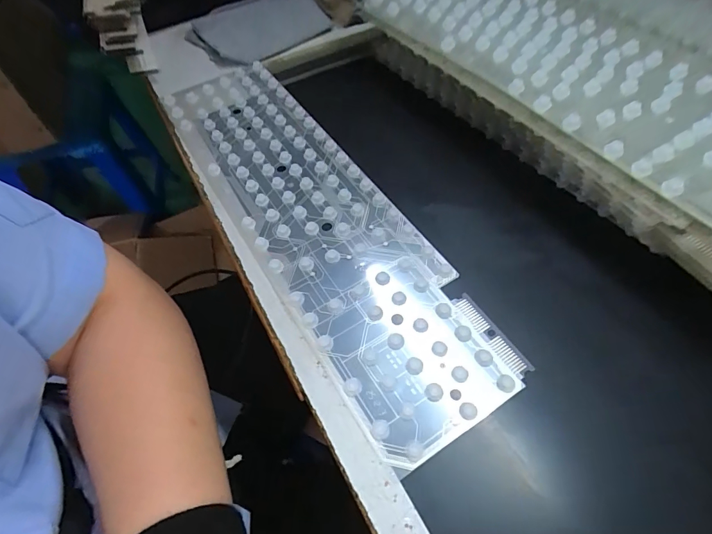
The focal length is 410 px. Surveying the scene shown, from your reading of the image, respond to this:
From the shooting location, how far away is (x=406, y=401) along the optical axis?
0.237m

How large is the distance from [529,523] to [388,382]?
0.637 feet

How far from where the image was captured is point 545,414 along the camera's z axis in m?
0.319

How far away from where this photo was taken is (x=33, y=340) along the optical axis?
0.764 ft

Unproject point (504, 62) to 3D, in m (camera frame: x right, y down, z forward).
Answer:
(0.113, -0.155, 0.311)

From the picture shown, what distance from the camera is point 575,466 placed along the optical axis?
31.4 centimetres

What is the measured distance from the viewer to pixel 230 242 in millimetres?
307

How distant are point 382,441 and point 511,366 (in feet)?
0.293

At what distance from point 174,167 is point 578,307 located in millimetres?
1235

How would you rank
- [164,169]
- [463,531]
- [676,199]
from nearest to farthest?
[676,199] → [463,531] → [164,169]

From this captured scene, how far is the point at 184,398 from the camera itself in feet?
0.827

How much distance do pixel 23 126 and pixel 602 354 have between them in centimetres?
107.4

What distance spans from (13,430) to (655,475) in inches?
16.32

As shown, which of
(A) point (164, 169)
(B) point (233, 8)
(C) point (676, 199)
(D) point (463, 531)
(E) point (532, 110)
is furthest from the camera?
(A) point (164, 169)

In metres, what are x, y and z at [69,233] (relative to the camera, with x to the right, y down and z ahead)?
(-0.185, -0.022, 0.263)

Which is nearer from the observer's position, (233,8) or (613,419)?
(613,419)

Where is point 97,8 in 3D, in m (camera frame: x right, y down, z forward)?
(-0.233, -0.234, 0.370)

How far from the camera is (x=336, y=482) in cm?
52.4

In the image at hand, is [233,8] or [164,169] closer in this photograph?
[233,8]

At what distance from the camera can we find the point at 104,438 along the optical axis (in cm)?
22.5

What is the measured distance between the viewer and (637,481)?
0.976ft

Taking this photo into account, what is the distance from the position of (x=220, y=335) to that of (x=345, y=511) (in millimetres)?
271

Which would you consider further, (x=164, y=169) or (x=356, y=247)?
(x=164, y=169)
